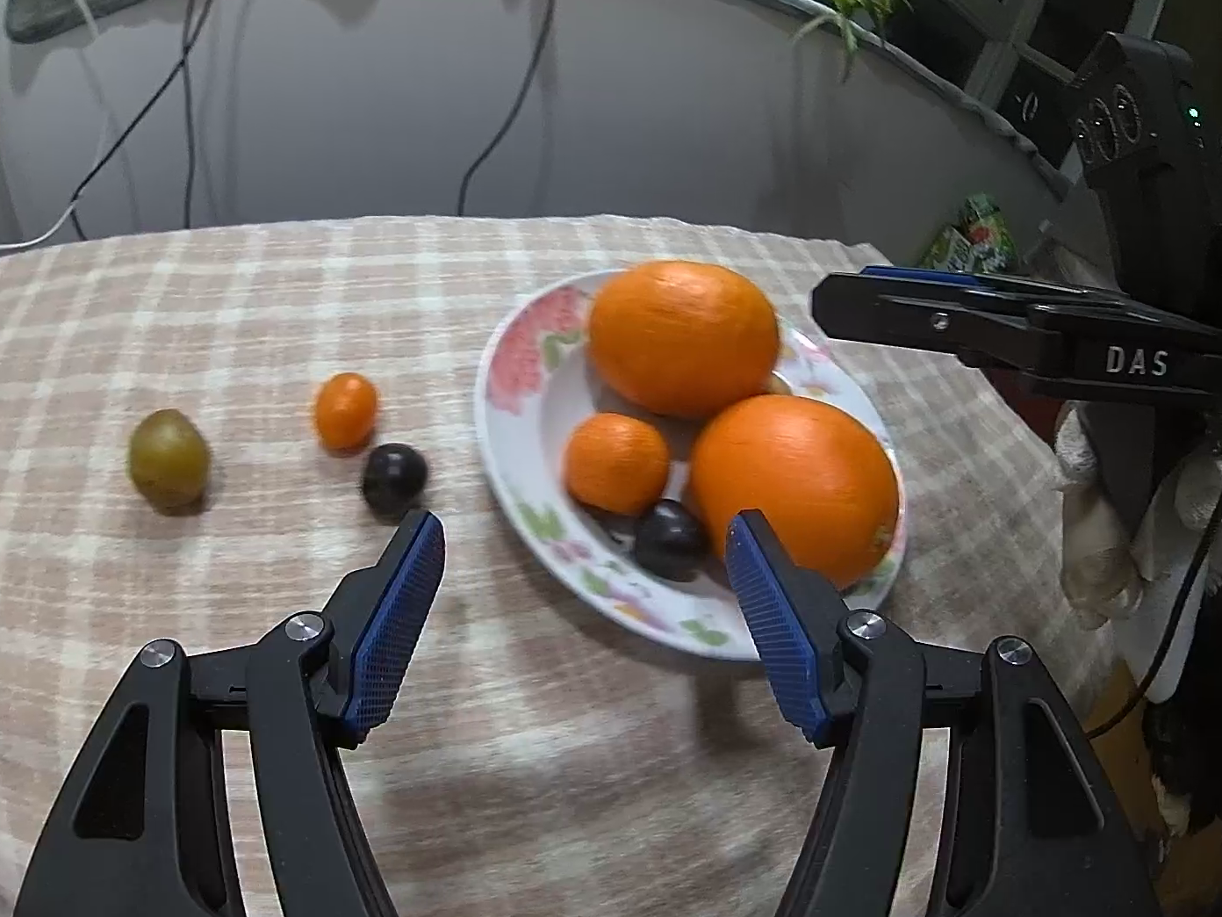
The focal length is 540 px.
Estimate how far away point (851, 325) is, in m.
0.139
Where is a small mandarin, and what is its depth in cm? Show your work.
Pixel: (616, 461)
Endpoints: (562, 455), (668, 474)
Apparent size = √((668 − 562)² + (474 − 455)²) = 108 px
Real size ≈ 3.5 cm
Distance = focal length × real size / apparent size = 540 × 3.5 / 108 = 17.5 cm
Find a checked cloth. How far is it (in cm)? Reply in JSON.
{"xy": [246, 288], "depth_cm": 22.2}
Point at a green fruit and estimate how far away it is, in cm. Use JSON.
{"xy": [168, 459], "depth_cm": 13.3}
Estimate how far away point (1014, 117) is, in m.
1.391
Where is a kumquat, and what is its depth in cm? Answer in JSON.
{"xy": [344, 411], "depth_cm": 17.4}
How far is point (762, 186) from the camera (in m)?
0.554
